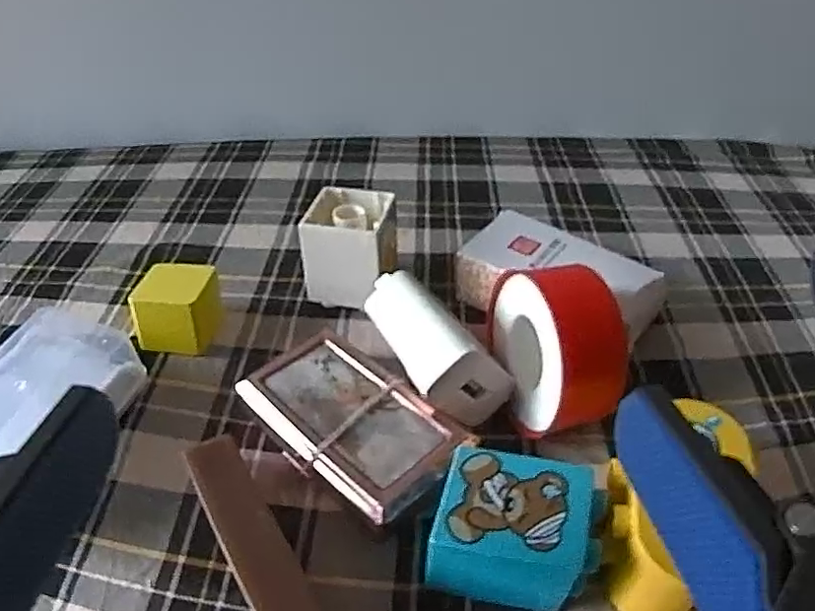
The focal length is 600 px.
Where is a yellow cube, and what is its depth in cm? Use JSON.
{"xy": [175, 305], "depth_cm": 21.7}
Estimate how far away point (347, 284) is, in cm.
23.9
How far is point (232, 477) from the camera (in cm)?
15.4
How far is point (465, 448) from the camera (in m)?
0.15
